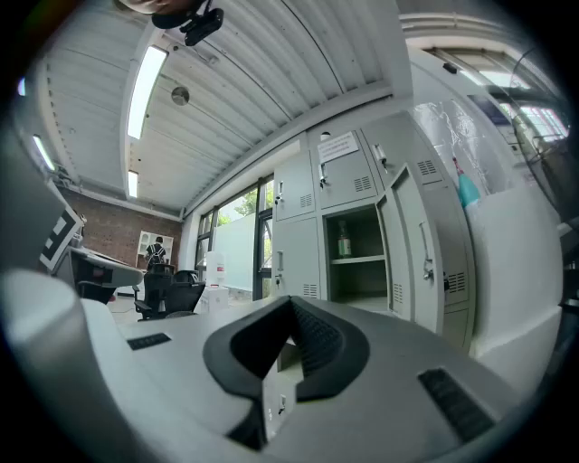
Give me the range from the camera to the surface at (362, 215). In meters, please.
In camera coordinates, the surface at (362, 215) has a depth of 0.644 meters.
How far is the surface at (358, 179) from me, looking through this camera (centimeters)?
In camera coordinates, the surface at (358, 179) has a depth of 56.5 centimeters.
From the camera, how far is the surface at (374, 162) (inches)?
Relative to the camera, the surface at (374, 162) sits at a depth of 20.9 inches.
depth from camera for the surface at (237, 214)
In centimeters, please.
The estimated depth of the surface at (237, 214) from the camera is 263.5 centimeters.
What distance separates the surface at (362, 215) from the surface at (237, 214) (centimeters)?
The distance of the surface at (362, 215) from the surface at (237, 214) is about 244.5 centimeters.
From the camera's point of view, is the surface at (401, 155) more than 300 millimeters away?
Yes.
